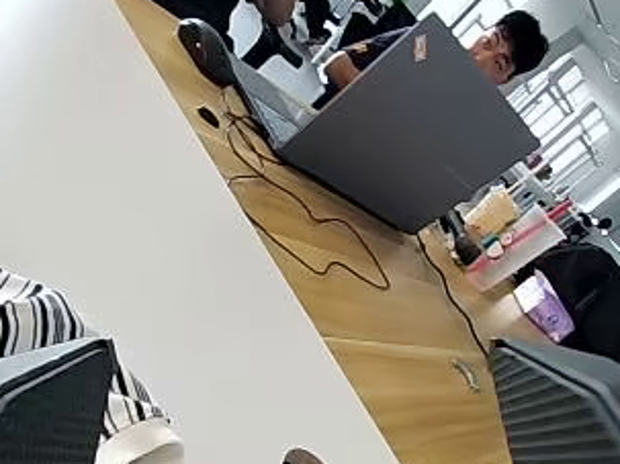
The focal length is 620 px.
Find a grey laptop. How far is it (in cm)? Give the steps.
Pixel: (397, 127)
Edge pixels: (299, 171), (462, 47)
Apparent size = sqrt((462 - 299)^2 + (171 - 47)^2) = 205 px
Physical size: about 23.8 cm
Depth = focal length * physical size / apparent size = 620 * 23.8 / 205 = 72.0 cm
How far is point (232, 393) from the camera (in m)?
0.388
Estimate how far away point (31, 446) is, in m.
0.076
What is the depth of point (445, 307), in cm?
86.8
